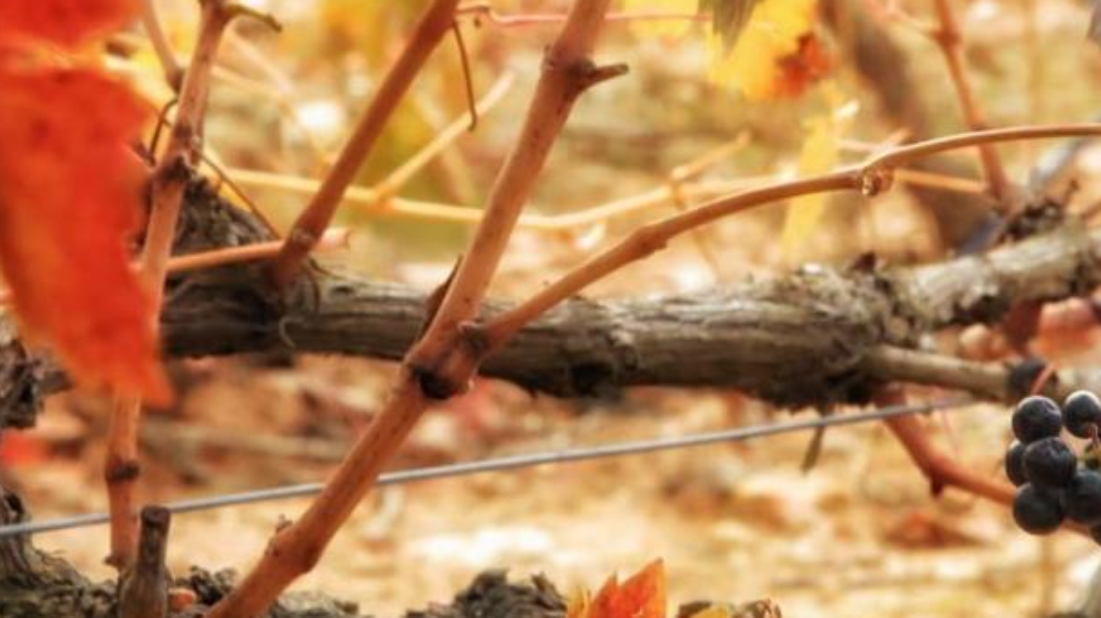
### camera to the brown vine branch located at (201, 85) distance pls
128.2 cm

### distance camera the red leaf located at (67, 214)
76.4 cm

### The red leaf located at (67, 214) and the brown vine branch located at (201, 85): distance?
52.2 cm

